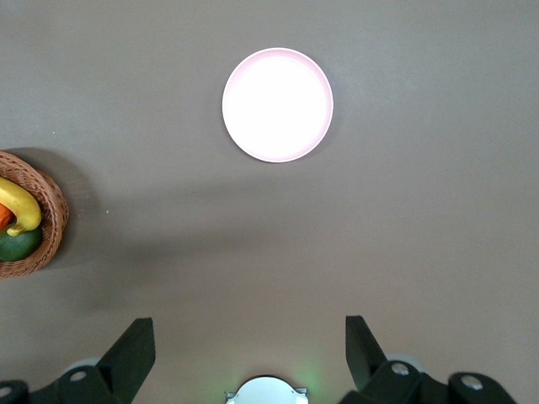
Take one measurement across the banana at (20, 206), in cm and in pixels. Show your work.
True size ≈ 8.4 cm
Edge pixels: (15, 184), (26, 230)
Apparent size = √((26 − 15)² + (230 − 184)²) = 47 px
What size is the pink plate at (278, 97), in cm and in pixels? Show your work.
True size ≈ 19.7 cm
Edge pixels: (277, 48), (277, 162)
Apparent size = 162 − 48 = 114 px
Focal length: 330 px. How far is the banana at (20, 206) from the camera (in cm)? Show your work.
Distance = focal length × true size ÷ apparent size = 330 × 8.4 ÷ 47 = 59.0 cm
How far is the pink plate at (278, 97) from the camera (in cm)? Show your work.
Distance = focal length × true size ÷ apparent size = 330 × 19.7 ÷ 114 = 57.0 cm
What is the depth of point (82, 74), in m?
0.59
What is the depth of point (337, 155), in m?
0.61
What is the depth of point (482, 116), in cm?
59.1
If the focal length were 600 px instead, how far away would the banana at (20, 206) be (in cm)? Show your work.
Distance = focal length × true size ÷ apparent size = 600 × 8.4 ÷ 47 = 107.2 cm
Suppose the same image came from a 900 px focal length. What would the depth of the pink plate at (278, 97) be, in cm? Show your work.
Distance = focal length × true size ÷ apparent size = 900 × 19.7 ÷ 114 = 155.5 cm
